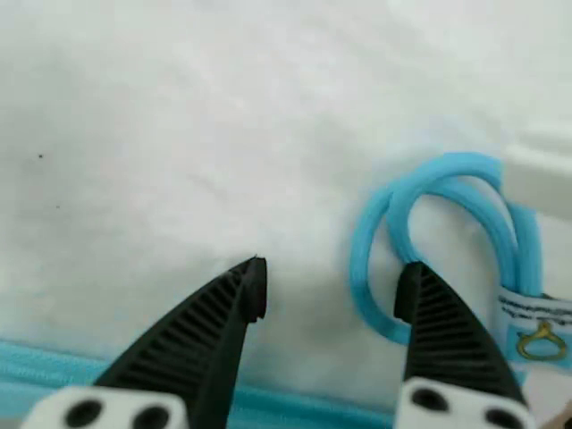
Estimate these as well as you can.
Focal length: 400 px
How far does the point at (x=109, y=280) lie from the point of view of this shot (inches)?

5.8 in.

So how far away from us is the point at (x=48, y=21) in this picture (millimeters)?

124 mm.

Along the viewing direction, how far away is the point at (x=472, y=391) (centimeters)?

7.8 cm.

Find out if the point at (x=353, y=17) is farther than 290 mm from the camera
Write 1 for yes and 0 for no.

0

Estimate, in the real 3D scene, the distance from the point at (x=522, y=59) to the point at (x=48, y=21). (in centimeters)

15.0 cm.

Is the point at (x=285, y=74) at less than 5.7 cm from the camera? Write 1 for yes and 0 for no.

0

